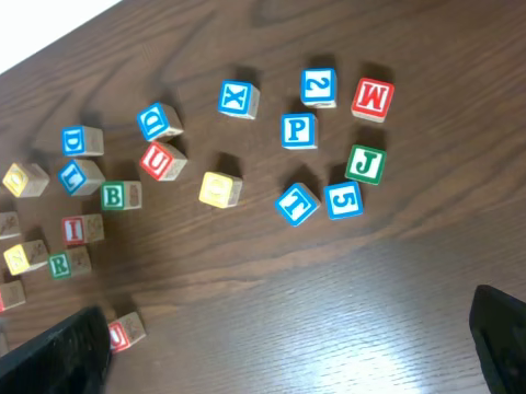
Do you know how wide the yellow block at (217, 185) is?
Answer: around 3.0 centimetres
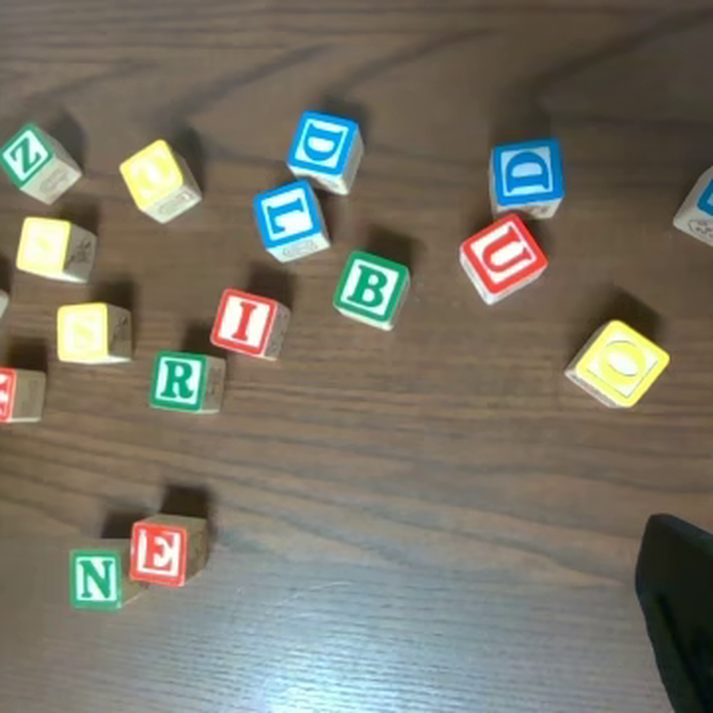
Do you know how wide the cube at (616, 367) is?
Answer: around 3.3 centimetres
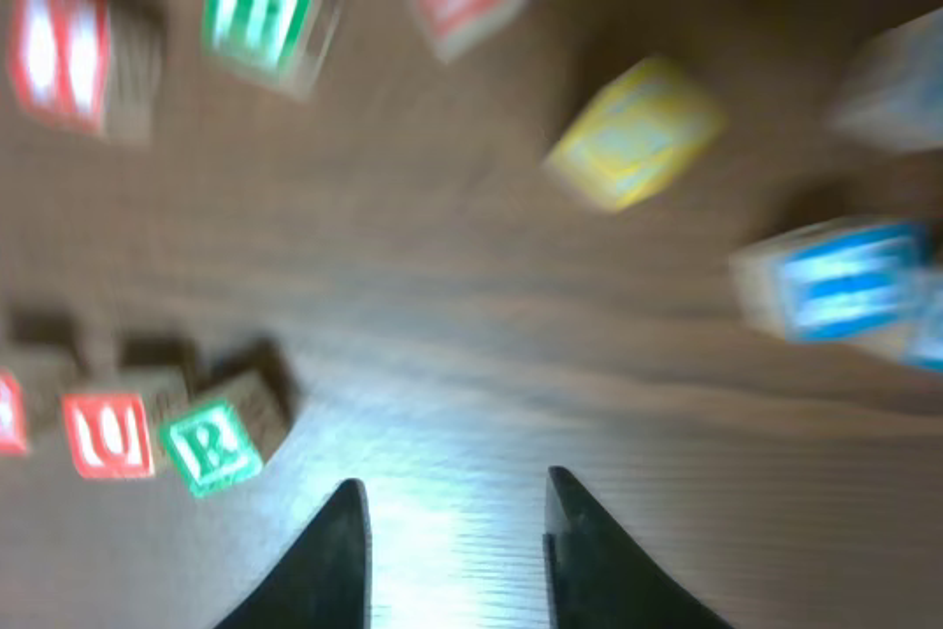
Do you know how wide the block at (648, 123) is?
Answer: around 3.4 centimetres
